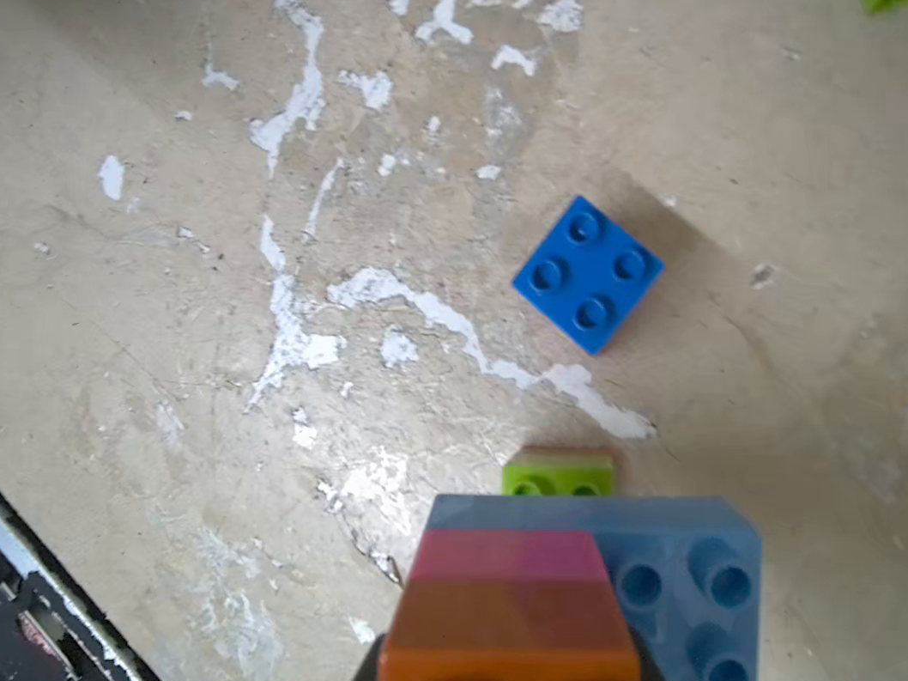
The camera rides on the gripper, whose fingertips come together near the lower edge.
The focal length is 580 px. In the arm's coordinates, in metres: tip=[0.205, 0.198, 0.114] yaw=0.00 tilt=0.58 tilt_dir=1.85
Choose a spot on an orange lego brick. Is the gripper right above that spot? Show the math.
Orange lego brick: at (510, 660)
Where the gripper would land: (500, 665)
Gap right in the picture: about 0.005 m
Gap up in the picture: about 0.012 m
Picture right, in the arm's axes = (cos(yaw), sin(yaw)) = (cos(0.00), sin(0.00)) = (1.000, 0.000)
Picture up, in the arm's axes = (-sin(yaw), cos(yaw)) = (0.000, 1.000)
Move = gap right * picture right + gap up * picture up = 0.005 * (1.000, 0.000) + 0.012 * (0.000, 1.000) = (0.005, 0.012) m
Goal = tip + move = (0.205, 0.198) + (0.005, 0.012) = (0.210, 0.210) m
Length of the move = sqrt(0.005^2 + 0.012^2) = 0.013 m
Lined up (within 0.02 m)? 0.013 < 0.02, so yes
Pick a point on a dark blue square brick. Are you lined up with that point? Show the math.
Dark blue square brick: at (590, 270)
Where the gripper would land: (500, 665)
Gap right in the picture: about 0.013 m
Gap up in the picture: about 0.074 m
Picture right, in the arm's axes = (cos(yaw), sin(yaw)) = (cos(0.00), sin(0.00)) = (1.000, 0.000)
Picture up, in the arm's axes = (-sin(yaw), cos(yaw)) = (0.000, 1.000)
Move = gap right * picture right + gap up * picture up = 0.013 * (1.000, 0.000) + 0.074 * (0.000, 1.000) = (0.013, 0.074) m
Goal = tip + move = (0.205, 0.198) + (0.013, 0.074) = (0.218, 0.272) m
Length of the move = sqrt(0.013^2 + 0.074^2) = 0.075 m
Lined up (within 0.02 m)? 0.075 >= 0.02, so no
